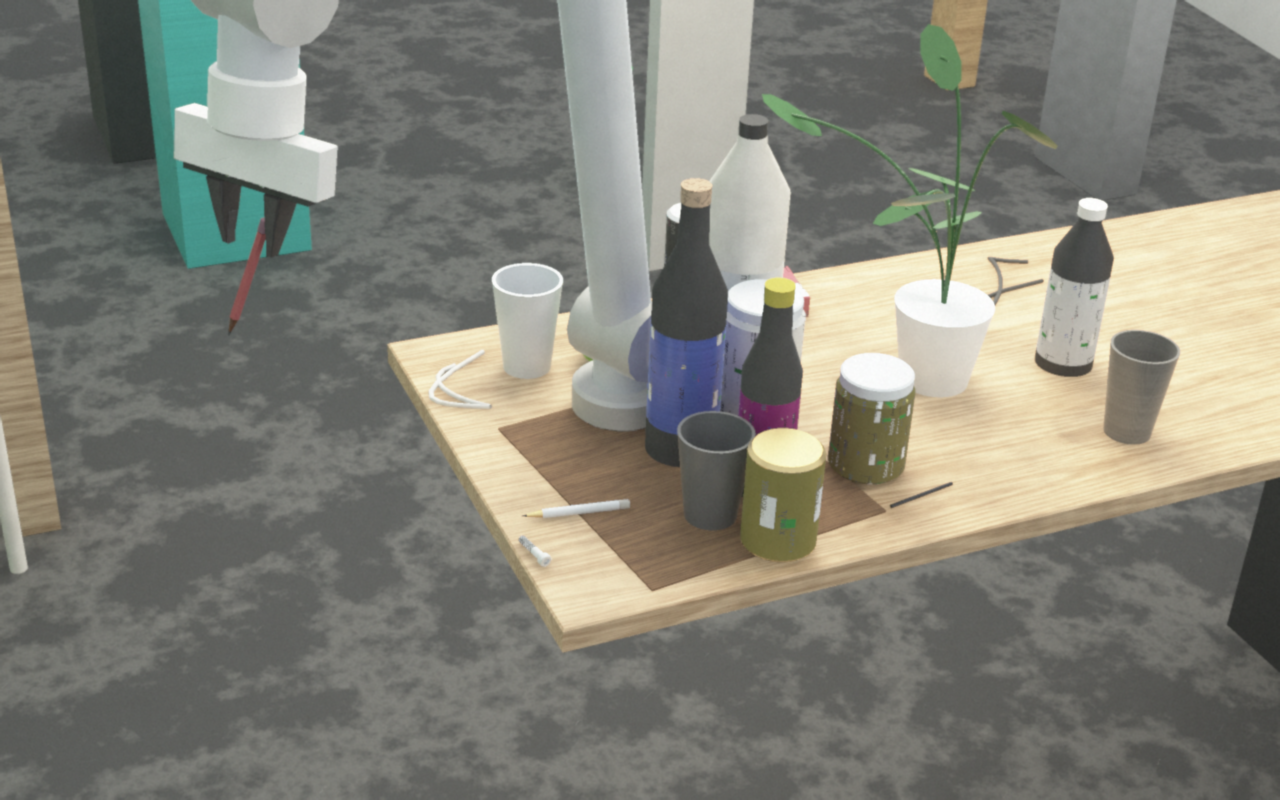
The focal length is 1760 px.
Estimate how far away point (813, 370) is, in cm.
200.3
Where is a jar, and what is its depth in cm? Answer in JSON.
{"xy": [871, 418], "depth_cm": 175.7}
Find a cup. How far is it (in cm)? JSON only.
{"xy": [1137, 383], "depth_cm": 184.7}
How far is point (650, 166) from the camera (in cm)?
386.6
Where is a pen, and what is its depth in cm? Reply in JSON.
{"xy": [580, 509], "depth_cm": 173.6}
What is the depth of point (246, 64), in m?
1.343
